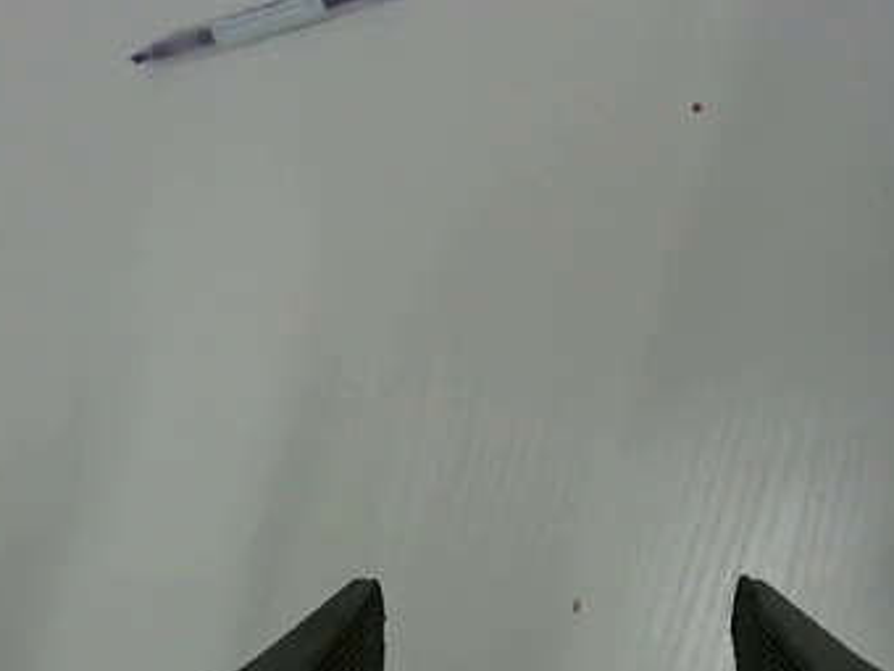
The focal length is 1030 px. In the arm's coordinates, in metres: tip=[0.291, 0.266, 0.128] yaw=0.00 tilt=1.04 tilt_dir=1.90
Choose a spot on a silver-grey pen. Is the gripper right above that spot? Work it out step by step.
Silver-grey pen: pixel (285, 14)
Going straight down, the gripper lands at: (788, 583)
Gap right in the picture ≈ -0.159 m
Gap up in the picture ≈ 0.184 m
Picture right, in the arm's axes = (cos(yaw), sin(yaw)) = (cos(0.00), sin(0.00)) = (1.000, 0.000)
Picture up, in the arm's axes = (-sin(yaw), cos(yaw)) = (0.000, 1.000)
Move = gap right · picture right + gap up · picture up = -0.159 · (1.000, 0.000) + 0.184 · (0.000, 1.000) = (-0.159, 0.184) m
Target = tip + move = (0.291, 0.266) + (-0.159, 0.184) = (0.132, 0.450) m
Distance to move = √((-0.159)² + 0.184²) = 0.243 m
Lined up (within 0.02 m)? 0.243 ≥ 0.02, so no
